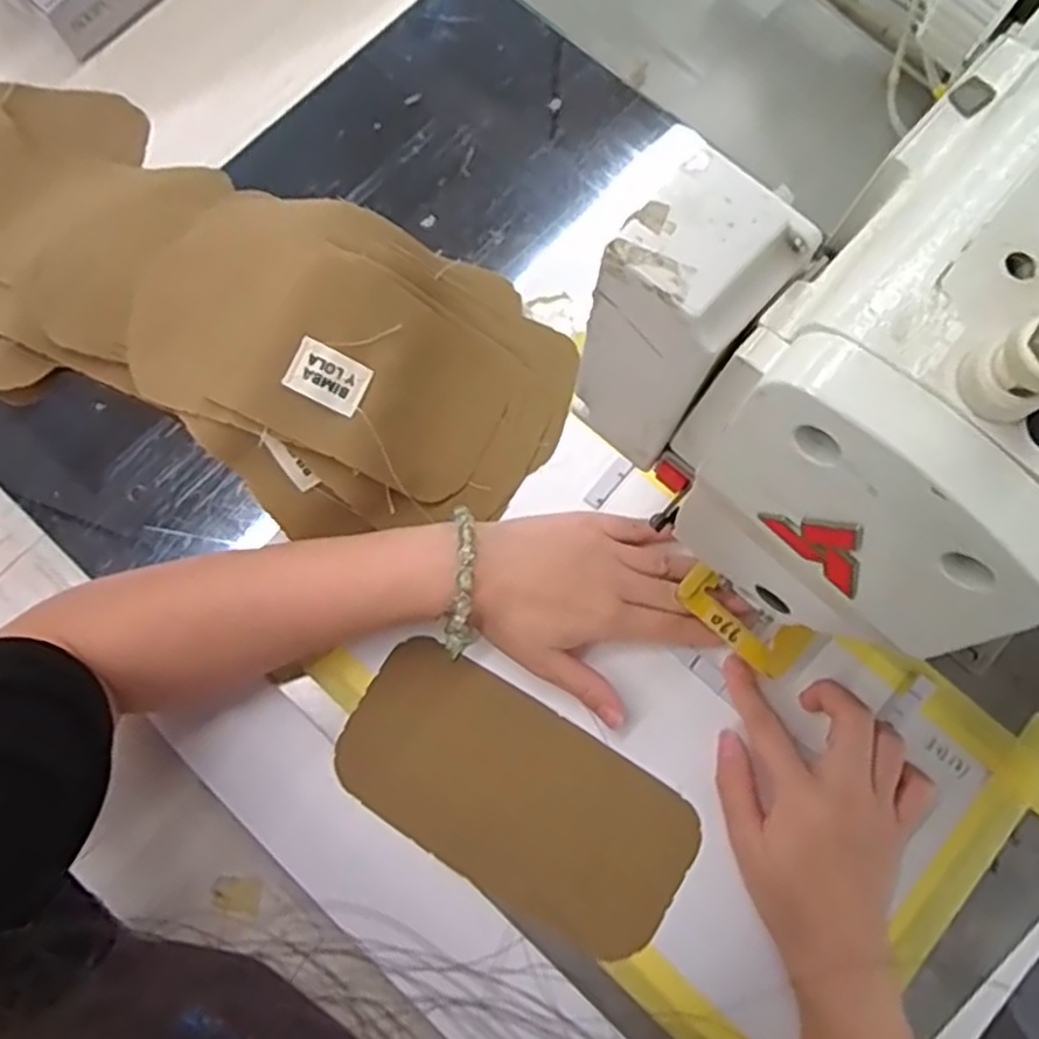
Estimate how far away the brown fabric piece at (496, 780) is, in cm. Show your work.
Endpoints: (361, 698), (673, 901)
True size ~ 19.9 cm
Size in the image = sqrt((673 - 361)**2 + (901 - 698)**2) = 372 px
Focal length ~ 780 px
Distance from the camera = focal length * true size / size in the image = 780 * 19.9 / 372 = 41.7 cm
